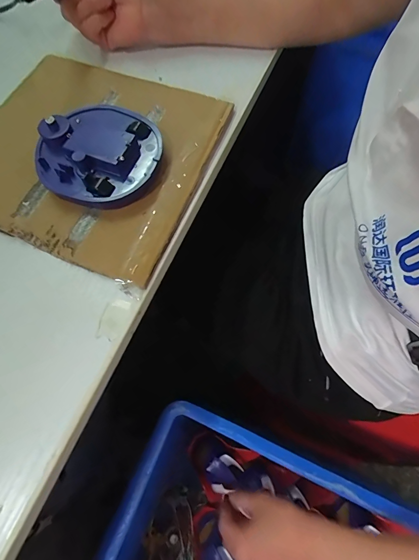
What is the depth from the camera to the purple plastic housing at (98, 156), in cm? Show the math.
Opposite edges: (34, 155), (162, 155)
Real span across the view ~ 11.4 cm
Span in pixels = 162 - 34 = 128 px
Focal length ~ 310 px
Depth = focal length * real span / span in pixels = 310 * 11.4 / 128 = 27.6 cm
